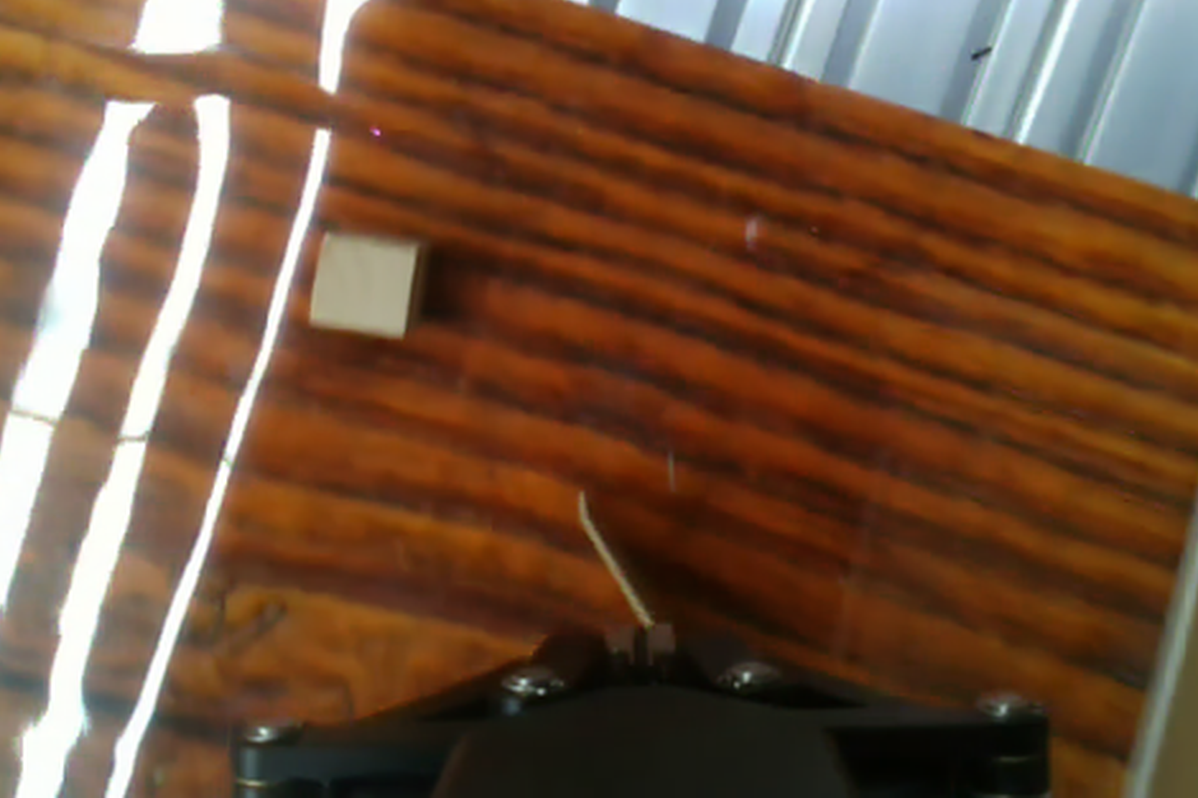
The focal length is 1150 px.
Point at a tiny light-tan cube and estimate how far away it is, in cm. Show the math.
Pixel: (368, 271)
Edges: (317, 276), (418, 292)
Span in the image = √((418 - 317)² + (292 - 276)²) = 102 px
Actual span ≈ 3.2 cm
Depth = focal length × actual span / span in the image = 1150 × 3.2 / 102 = 36.1 cm
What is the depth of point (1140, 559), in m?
0.389
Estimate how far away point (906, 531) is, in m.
0.393
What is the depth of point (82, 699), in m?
0.417
